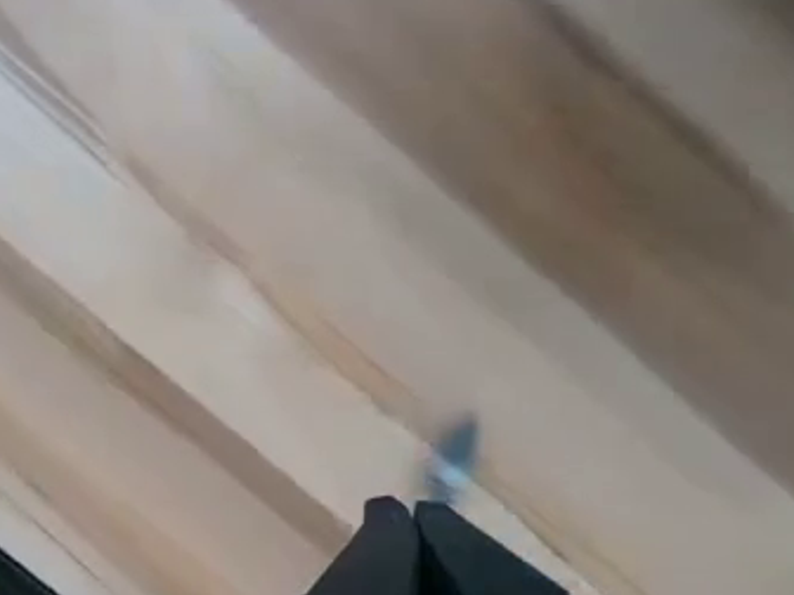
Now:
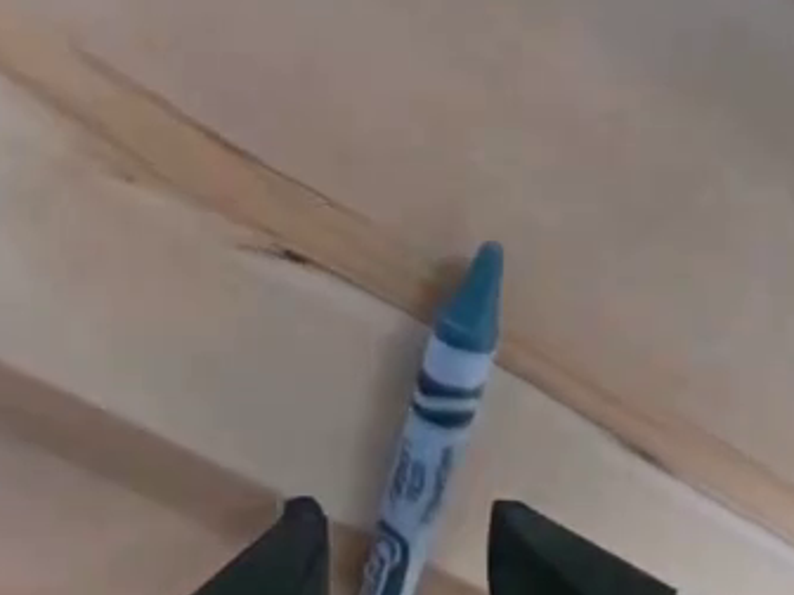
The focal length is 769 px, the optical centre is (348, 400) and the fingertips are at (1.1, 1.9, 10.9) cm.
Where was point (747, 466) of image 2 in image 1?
[604, 561]
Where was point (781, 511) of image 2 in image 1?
[618, 590]
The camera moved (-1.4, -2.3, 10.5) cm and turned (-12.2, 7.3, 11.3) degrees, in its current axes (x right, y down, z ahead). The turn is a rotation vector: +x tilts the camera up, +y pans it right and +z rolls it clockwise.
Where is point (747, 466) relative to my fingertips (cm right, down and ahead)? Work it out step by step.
In image 1: (604, 561)
Lens distortion: small
Corrected for the turn = (604, 561) rotated by (12.2, -7.3, -11.3) degrees = (506, 352)
Disparity in x = 506 - 747 = -241 px
Pixels from centre = 506 - 348 = 158 px
Depth = (focal length * move right - pixels from centre * move ahead) / disparity = (769 * (-1.4) - 158 * 10.5) / (-241) = (-1076.6 - 1659) / (-241) = -2735.6 / (-241) = 11.4 cm
Right of the camera = (x - centre x) * depth / focal length = (747 - 348) * 11.4 / 769 = 5.9 cm
Down from the camera = (y - centre y) * depth / focal length = (466 - 400) * 11.4 / 769 = 1.0 cm
From the fingertips = (right, down, depth) - fingertips = (5.9, 1.0, 11.4) - (1.1, 1.9, 10.9) = (4.8, -0.9, 0.5) cm
Is that point where the fingertips would close? maybe
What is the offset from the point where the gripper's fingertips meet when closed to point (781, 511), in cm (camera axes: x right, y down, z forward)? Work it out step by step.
In image 1: (618, 590)
Lens distortion: small
Corrected for the turn = (618, 590) rotated by (12.2, -7.3, -11.3) degrees = (522, 376)
Disparity in x = 522 - 781 = -259 px
Pixels from centre = 522 - 348 = 174 px
Depth = (focal length * move right - pixels from centre * move ahead) / disparity = (769 * (-1.4) - 174 * 10.5) / (-259) = (-1076.6 - 1827) / (-259) = -2903.6 / (-259) = 11.2 cm
Right of the camera = (x - centre x) * depth / focal length = (781 - 348) * 11.2 / 769 = 6.3 cm
Down from the camera = (y - centre y) * depth / focal length = (511 - 400) * 11.2 / 769 = 1.6 cm
From the fingertips = (right, down, depth) - fingertips = (6.3, 1.6, 11.2) - (1.1, 1.9, 10.9) = (5.2, -0.3, 0.3) cm
Is that point where the fingertips would close? no
